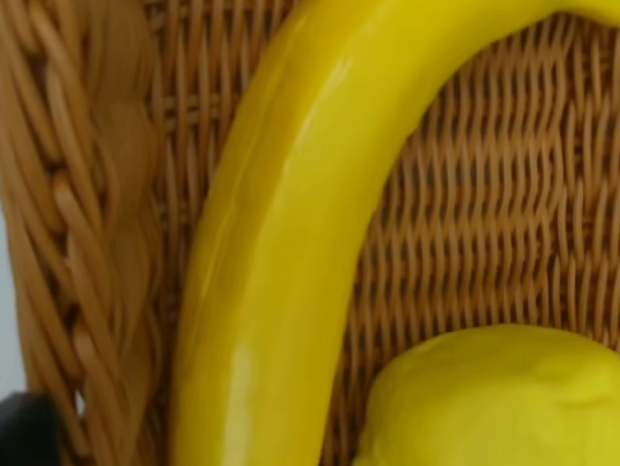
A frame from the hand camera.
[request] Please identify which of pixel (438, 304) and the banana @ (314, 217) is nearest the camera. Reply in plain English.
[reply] Looking at pixel (438, 304) and the banana @ (314, 217), the camera sits closer to the banana @ (314, 217).
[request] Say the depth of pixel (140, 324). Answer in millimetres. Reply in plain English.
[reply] In camera coordinates, pixel (140, 324) has a depth of 163 mm.
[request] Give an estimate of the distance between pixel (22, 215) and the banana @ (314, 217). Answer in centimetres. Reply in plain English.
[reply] A straight line from pixel (22, 215) to the banana @ (314, 217) would be 5.9 cm long.
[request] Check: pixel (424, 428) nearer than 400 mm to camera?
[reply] yes
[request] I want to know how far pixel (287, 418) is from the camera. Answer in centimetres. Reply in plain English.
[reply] Pixel (287, 418) has a depth from the camera of 16.4 cm.
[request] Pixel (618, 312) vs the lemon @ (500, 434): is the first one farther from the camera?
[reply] yes
